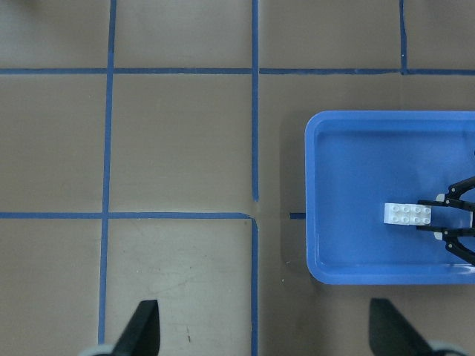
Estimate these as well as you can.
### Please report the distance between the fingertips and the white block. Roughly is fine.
about 433 millimeters

